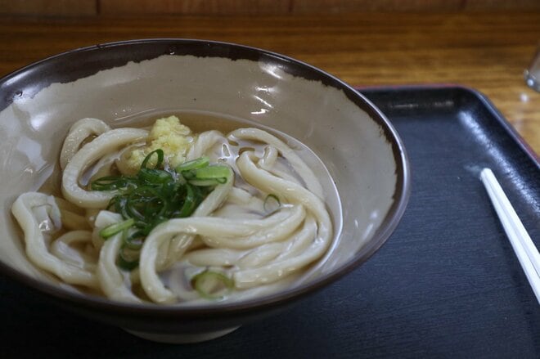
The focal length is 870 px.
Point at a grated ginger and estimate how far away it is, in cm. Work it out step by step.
Location: (164, 141)
Edges: (126, 165), (189, 128)
Size in pixels = sqrt((189 - 126)**2 + (165 - 128)**2) = 73 px
True size ~ 3.4 cm
Depth = focal length * true size / size in pixels = 870 * 3.4 / 73 = 40.5 cm
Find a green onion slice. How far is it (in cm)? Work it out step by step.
Location: (212, 284)
Edges: (191, 283), (233, 285)
Size in pixels = sqrt((233 - 191)**2 + (285 - 283)**2) = 42 px
True size ~ 1.6 cm
Depth = focal length * true size / size in pixels = 870 * 1.6 / 42 = 33.1 cm
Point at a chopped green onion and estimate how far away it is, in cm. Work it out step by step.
Location: (155, 199)
Edges: (100, 235), (224, 166)
Size in pixels = sqrt((224 - 100)**2 + (235 - 166)**2) = 142 px
True size ~ 5.9 cm
Depth = focal length * true size / size in pixels = 870 * 5.9 / 142 = 36.1 cm
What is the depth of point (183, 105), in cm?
43.3
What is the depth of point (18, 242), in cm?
34.1
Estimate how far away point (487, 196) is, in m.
0.439
